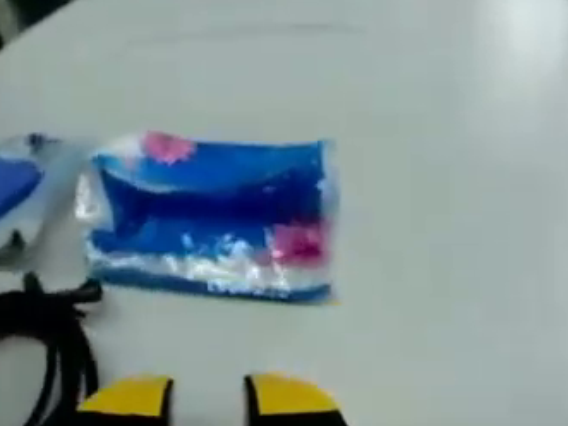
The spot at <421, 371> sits 13.6 cm from the camera.
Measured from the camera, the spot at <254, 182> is 17.8 cm away.
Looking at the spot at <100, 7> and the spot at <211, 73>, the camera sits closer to the spot at <211, 73>.
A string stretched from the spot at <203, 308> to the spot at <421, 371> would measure 10.2 cm.
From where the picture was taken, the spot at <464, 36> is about 36.8 cm away.
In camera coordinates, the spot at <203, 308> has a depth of 16.0 cm.
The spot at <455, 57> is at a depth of 32.6 cm.
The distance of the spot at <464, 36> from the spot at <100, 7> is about 72.0 cm.
